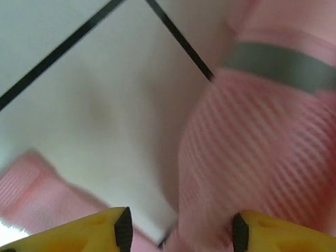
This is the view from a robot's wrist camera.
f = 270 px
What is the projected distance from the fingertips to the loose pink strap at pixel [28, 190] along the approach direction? 2.0 cm
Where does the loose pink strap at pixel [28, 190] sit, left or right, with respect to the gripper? left
